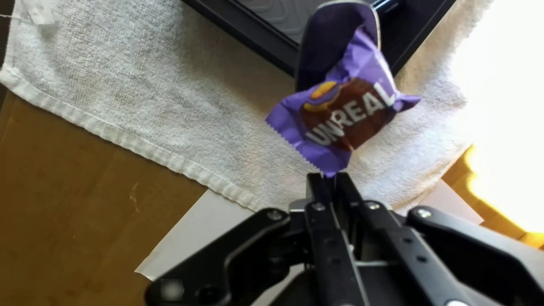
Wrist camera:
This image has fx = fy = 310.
I'd like to know the distance between the metal spoon at 322,51 and the purple packet at 350,114. Report lengths in cm. 3.3
I'd like to know the distance between pixel 406,116 and pixel 120,153. Report lengths in cm. 24.7
I'd like to know the distance between pixel 420,215 and pixel 341,191. Report lengths in cm. 4.0
I'd like to know the distance between pixel 223,129 and pixel 460,19. Report lengths in cm. 19.9
Could you estimate how far the metal spoon at 322,51 is from the camera in cm? 14.1
Compute the depth of pixel 120,153 in camera coordinates. Report lengths in cm. 27.6
What's the camera's distance to the purple packet at 350,114 in cm? 13.2
Depth reading at pixel 341,191 in cm? 15.0
